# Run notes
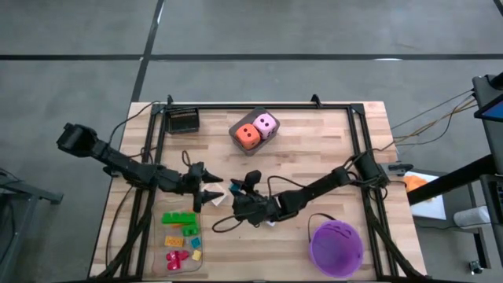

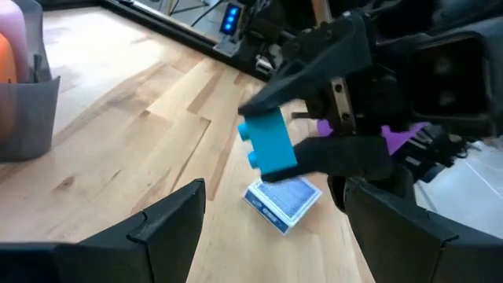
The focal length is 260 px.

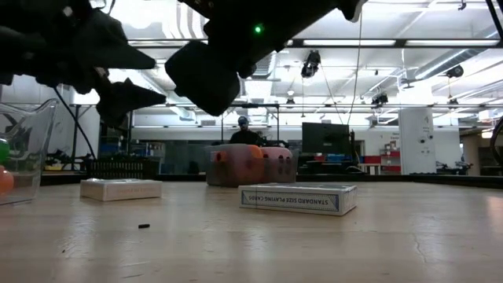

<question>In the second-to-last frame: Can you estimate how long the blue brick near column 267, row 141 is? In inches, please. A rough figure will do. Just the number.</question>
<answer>1</answer>
